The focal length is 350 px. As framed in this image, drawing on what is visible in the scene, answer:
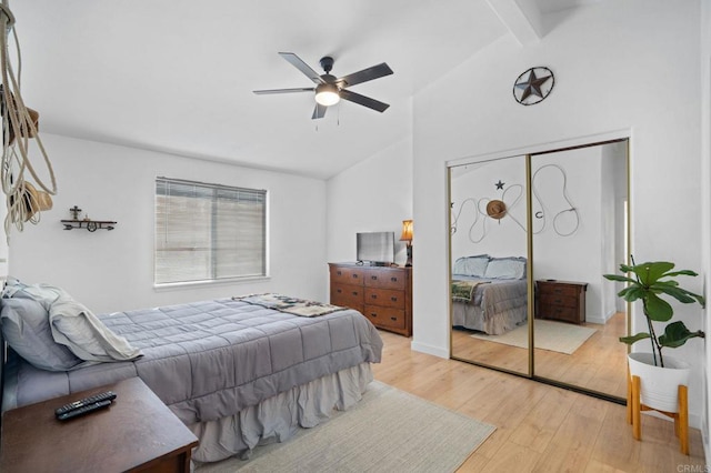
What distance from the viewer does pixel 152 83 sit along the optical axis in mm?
2992

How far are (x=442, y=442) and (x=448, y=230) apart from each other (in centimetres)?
208

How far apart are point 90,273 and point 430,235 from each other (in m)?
3.68

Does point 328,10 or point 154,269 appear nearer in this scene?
point 328,10

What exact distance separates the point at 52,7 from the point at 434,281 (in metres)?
3.69

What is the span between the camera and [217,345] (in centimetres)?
201

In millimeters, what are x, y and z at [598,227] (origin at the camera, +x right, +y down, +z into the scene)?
(1983, -77, 2846)

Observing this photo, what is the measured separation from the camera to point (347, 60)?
3.14 meters

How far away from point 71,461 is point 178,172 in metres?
4.04

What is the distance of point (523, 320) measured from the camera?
3189 millimetres

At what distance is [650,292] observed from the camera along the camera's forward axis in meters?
2.16

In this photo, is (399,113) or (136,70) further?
(399,113)

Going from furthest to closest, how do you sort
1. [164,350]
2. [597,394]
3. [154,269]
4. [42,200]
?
[154,269] → [597,394] → [42,200] → [164,350]

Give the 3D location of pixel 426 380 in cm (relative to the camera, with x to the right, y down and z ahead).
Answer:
(62, 127, 306)

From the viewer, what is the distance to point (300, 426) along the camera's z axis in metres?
2.29

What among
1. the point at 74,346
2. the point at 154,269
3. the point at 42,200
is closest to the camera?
the point at 74,346

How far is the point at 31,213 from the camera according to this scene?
1905 mm

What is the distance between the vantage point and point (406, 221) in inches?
186

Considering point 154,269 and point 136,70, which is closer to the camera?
point 136,70

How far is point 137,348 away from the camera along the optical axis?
1893mm

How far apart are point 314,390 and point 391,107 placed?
3166 millimetres

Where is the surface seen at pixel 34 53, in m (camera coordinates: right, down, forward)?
(-2.26, -1.29, 2.46)

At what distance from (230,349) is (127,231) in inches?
112
